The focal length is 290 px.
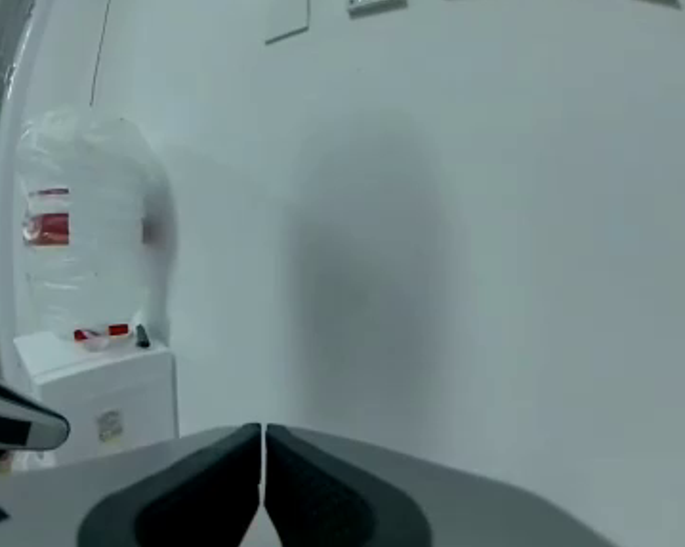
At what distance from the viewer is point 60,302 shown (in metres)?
0.365

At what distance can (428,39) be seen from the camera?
1.107ft

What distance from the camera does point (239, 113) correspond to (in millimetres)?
454

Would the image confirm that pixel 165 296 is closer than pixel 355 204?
No

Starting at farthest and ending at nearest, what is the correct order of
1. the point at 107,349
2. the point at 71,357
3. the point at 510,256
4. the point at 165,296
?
the point at 165,296 > the point at 107,349 > the point at 71,357 > the point at 510,256

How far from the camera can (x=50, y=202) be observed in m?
0.332

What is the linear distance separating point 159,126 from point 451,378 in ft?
2.464

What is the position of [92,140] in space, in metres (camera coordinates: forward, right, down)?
(0.359, -0.420, -0.249)

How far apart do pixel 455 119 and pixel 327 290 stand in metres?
0.273

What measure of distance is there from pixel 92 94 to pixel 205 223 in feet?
2.766

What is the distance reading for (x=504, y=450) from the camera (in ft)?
1.048

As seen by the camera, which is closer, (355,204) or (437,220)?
(437,220)

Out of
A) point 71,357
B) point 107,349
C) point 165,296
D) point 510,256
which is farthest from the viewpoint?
point 165,296

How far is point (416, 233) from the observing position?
14.16 inches

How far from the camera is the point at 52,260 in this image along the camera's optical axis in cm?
34.7

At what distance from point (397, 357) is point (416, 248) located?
13.7cm

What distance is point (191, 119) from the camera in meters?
0.500

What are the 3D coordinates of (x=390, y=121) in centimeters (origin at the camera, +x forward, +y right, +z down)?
(36.4, 6.9, -19.7)

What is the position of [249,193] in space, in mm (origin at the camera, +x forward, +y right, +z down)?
(450, -149, -135)

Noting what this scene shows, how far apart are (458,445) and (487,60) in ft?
1.552

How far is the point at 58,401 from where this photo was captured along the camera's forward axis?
305mm

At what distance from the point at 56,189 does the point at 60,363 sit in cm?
31.9

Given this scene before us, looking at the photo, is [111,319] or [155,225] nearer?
[111,319]
